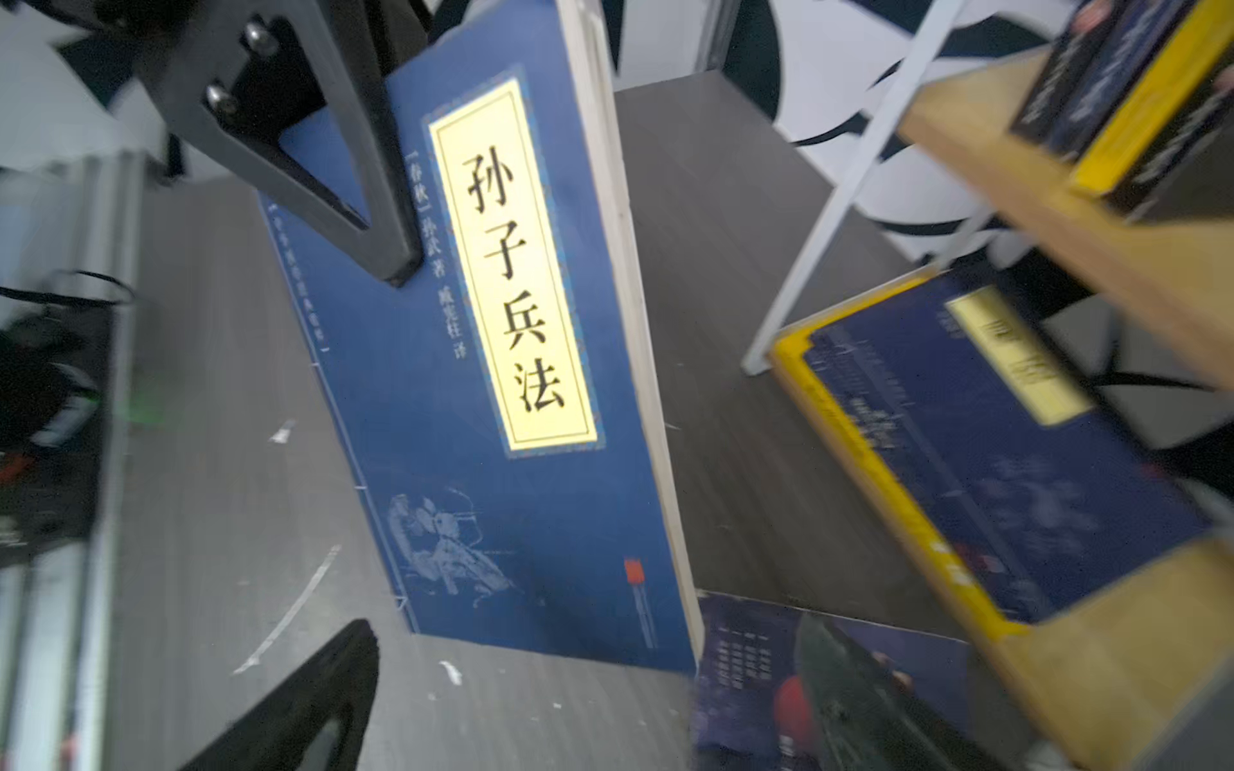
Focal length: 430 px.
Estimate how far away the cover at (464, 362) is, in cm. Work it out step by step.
Real size ≈ 18.6 cm
Edge pixels: (410, 62), (517, 648)
Size in the image = √((517 − 410)² + (648 − 62)²) = 596 px
Distance = focal length × real size / size in the image = 430 × 18.6 / 596 = 13.4 cm
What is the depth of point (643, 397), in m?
0.12
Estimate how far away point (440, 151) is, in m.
0.12
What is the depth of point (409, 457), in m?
0.16
